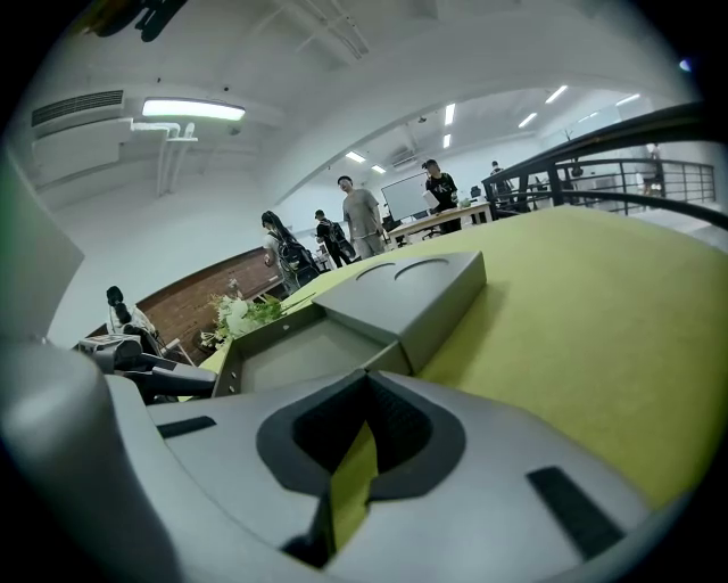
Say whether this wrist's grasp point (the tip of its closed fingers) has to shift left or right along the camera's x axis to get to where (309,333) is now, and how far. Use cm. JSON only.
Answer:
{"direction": "left", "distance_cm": 8.6}

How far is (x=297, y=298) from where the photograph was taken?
615mm

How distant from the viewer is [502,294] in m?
0.184

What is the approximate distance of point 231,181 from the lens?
236.3 centimetres

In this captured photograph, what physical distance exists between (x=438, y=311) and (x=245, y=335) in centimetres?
28.7

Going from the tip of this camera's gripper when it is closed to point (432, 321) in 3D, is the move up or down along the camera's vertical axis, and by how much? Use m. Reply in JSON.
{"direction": "up", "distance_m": 0.023}

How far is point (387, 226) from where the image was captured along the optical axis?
4.266m

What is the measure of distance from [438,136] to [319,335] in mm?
7066

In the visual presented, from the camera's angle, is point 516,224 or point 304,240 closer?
point 516,224

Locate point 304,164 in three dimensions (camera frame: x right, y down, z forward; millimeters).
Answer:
(-1015, -2048, 2384)

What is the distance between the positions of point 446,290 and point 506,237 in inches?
14.17

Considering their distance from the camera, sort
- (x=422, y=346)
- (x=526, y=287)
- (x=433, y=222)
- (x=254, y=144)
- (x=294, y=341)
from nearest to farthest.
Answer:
(x=422, y=346), (x=526, y=287), (x=294, y=341), (x=433, y=222), (x=254, y=144)

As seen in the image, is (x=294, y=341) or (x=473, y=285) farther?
(x=294, y=341)

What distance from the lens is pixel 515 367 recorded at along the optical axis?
0.327 ft

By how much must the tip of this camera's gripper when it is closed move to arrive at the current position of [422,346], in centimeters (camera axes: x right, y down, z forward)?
(5.7, -0.2, 3.6)

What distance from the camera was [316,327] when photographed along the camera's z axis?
28.9cm

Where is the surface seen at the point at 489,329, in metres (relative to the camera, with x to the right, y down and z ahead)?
(0.123, 0.040, 0.147)

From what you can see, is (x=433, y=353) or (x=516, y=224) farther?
(x=516, y=224)

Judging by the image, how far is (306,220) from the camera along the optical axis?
3.866 metres

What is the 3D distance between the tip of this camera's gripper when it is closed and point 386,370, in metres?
0.037

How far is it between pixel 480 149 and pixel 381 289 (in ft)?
22.934

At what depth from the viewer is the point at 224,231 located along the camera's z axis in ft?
7.572

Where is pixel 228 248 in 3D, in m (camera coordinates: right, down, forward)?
(-2.274, -0.662, 2.357)

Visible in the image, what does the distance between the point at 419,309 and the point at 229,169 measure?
4038 millimetres

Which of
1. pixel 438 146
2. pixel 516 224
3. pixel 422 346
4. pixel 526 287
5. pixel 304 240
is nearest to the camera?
pixel 422 346

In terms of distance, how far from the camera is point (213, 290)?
214.2 cm

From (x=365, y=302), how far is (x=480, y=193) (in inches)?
266.08
